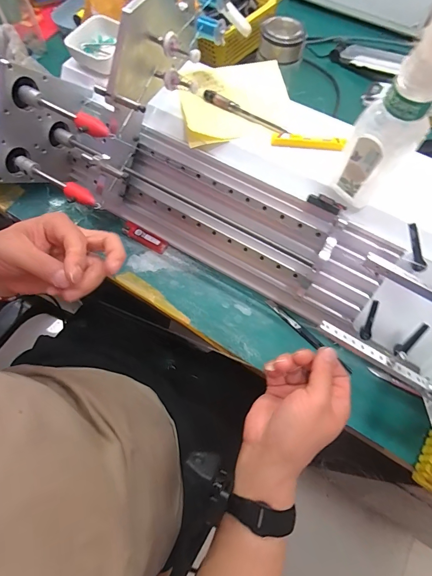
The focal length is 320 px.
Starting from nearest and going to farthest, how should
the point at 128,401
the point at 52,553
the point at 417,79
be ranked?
the point at 52,553, the point at 417,79, the point at 128,401

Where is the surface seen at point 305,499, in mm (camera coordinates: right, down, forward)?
(271, 637, 979)

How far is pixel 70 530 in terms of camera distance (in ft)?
0.76

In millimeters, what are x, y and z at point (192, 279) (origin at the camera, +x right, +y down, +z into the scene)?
(-36, -14, 498)

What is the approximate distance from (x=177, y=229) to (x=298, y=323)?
0.23m

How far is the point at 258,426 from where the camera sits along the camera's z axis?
0.32 meters

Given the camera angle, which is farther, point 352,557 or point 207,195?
point 352,557

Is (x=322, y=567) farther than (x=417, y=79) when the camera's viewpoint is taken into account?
Yes

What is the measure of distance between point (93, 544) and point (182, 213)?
1.216 ft

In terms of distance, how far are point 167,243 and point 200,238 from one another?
0.204 ft

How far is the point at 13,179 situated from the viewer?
0.44 metres

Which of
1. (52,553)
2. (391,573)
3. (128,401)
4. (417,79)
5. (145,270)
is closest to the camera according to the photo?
(52,553)

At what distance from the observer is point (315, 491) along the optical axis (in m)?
0.98

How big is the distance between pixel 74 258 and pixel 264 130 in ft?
0.99

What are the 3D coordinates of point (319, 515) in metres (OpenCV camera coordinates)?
(0.299, 0.656, 0.936)

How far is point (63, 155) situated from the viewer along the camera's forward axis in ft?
1.62

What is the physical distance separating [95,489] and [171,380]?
12.85 inches

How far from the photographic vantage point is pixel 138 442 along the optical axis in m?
0.39

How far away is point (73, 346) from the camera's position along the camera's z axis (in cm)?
57.0

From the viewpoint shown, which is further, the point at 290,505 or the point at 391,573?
the point at 391,573

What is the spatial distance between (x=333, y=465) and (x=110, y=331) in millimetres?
483

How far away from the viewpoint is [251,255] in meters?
0.45

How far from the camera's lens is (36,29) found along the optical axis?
2.566 feet
